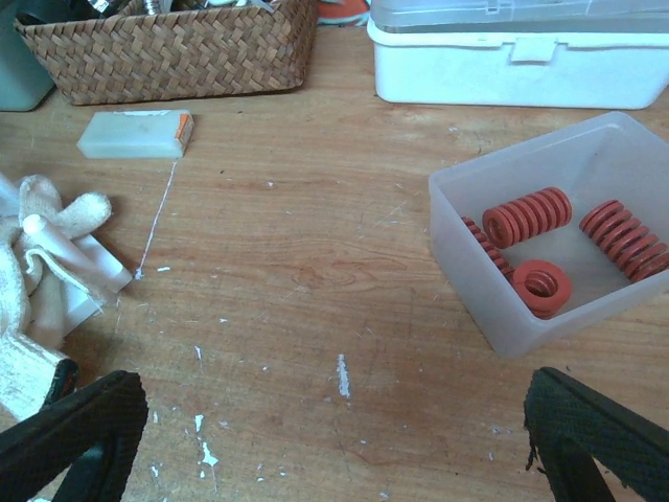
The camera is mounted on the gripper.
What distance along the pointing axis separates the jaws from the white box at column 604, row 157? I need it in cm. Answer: 21.3 centimetres.
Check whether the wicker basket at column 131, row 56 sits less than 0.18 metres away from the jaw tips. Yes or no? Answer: No.
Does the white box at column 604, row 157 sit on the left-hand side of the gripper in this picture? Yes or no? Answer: No.
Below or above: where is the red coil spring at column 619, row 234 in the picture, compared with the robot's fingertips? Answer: Above.
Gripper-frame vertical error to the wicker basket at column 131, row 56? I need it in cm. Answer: 6.3 centimetres up.
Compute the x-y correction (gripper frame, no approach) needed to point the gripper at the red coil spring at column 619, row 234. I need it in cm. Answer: 18.5 centimetres to the right, 3.8 centimetres down.
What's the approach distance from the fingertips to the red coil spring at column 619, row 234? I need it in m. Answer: 0.172 metres.
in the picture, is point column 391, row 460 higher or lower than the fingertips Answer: Lower.
